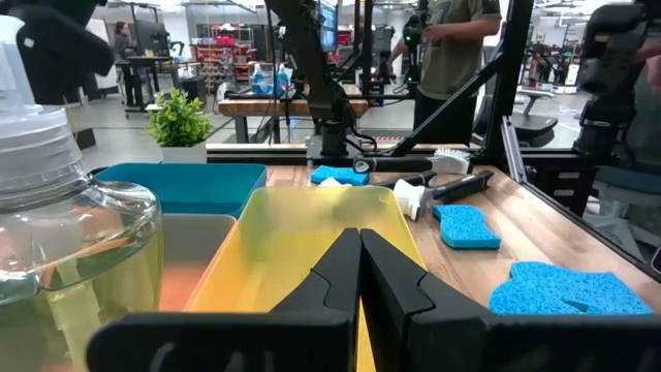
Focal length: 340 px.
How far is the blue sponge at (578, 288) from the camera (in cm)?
37.9
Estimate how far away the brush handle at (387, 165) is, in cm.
77.0
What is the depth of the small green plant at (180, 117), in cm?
67.4
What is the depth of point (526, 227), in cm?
51.9
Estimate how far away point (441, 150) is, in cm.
79.6
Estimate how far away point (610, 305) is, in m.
0.33
